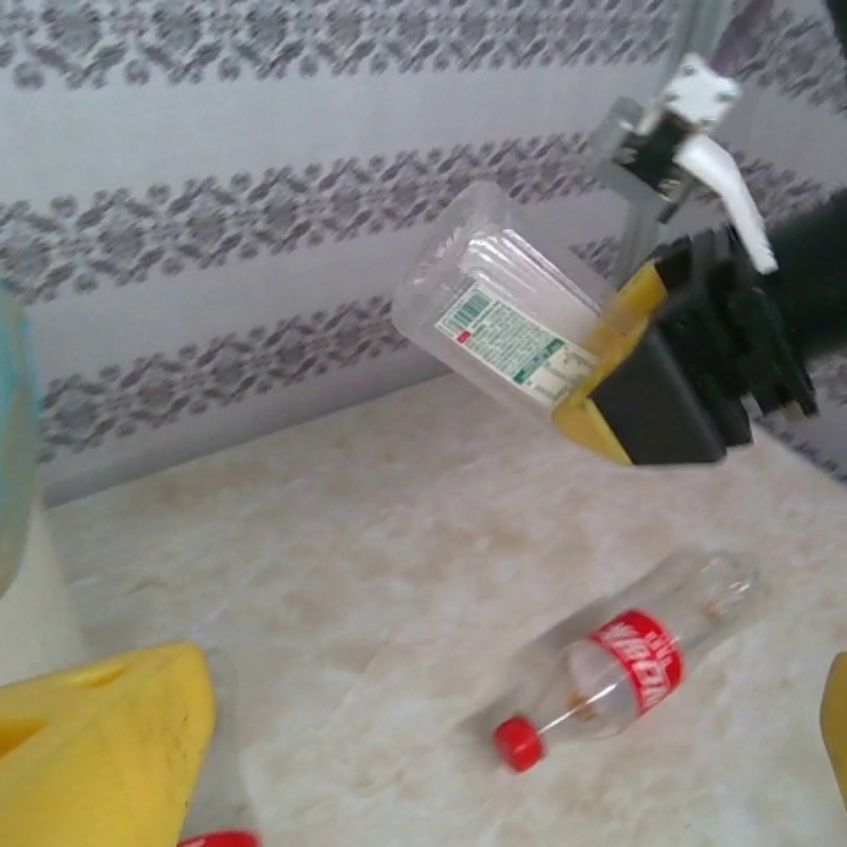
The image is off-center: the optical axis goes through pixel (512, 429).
Query: Give me the signed offset of the label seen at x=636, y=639 from the camera along each of the axes x right, y down, z forward, in cm.
Result: (8.1, 13.7, 45.1)
